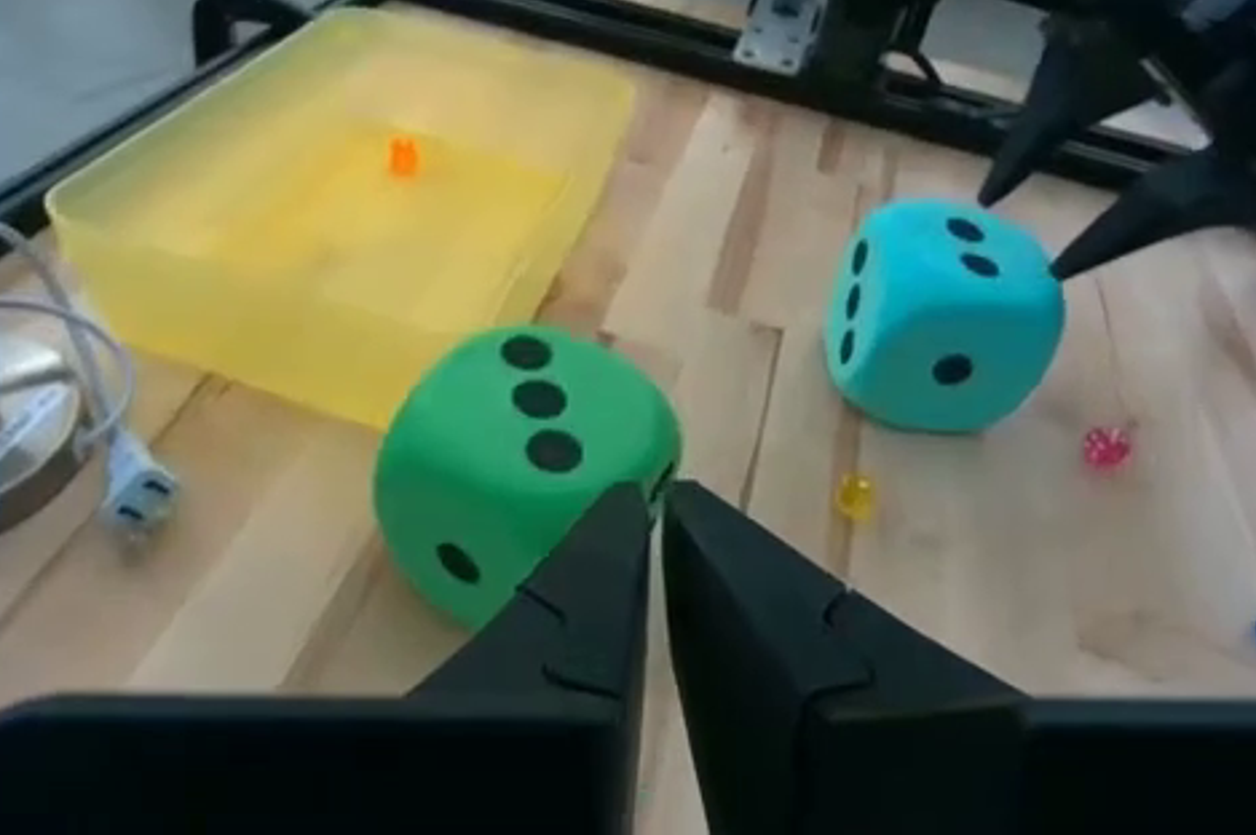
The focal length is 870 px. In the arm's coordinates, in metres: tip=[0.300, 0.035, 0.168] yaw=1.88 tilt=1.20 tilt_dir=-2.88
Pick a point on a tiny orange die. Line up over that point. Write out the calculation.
Tiny orange die: at (403, 151)
Going straight down, the gripper lands: below the picture
Offset right in the picture ≈ -0.092 m
Offset up in the picture ≈ 0.380 m
Picture right, in the arm's axes = (cos(yaw), sin(yaw)) = (cos(1.88), sin(1.88)) = (-0.304, 0.953)
Picture up, in the arm's axes = (-sin(yaw), cos(yaw)) = (-0.953, -0.304)
Move = offset right * picture right + offset up * picture up = -0.092 * (-0.304, 0.953) + 0.380 * (-0.953, -0.304) = (-0.334, -0.203) m
Goal = tip + move = (0.300, 0.035) + (-0.334, -0.203) = (-0.034, -0.168) m
Length of the move = sqrt((-0.334)^2 + (-0.203)^2) = 0.391 m
Lined up to begin with (within 0.02 m)? 0.391 >= 0.02, so no
